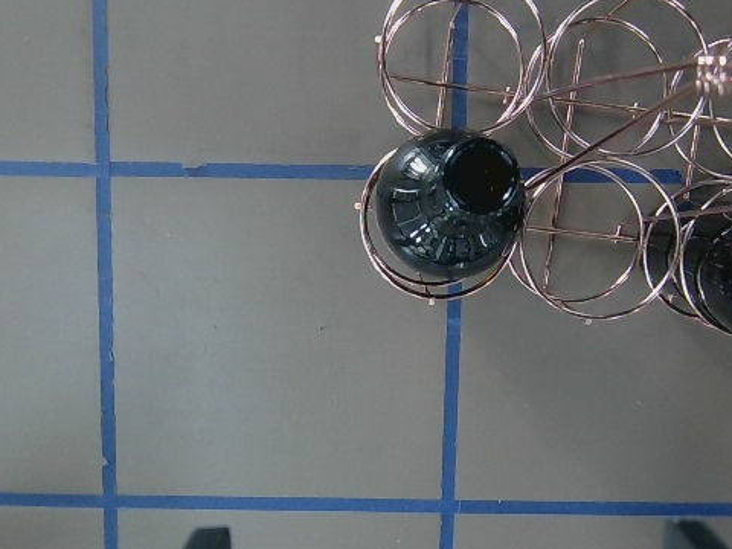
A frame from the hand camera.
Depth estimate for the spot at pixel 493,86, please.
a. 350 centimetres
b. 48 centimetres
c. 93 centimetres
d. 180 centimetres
b.
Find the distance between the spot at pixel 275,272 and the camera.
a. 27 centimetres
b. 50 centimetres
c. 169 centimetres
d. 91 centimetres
b.
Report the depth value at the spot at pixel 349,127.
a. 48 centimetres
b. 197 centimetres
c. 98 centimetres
a.
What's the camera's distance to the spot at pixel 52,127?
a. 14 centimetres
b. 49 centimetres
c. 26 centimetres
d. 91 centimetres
b.
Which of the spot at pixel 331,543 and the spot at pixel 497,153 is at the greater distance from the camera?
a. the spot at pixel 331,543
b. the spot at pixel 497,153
a.
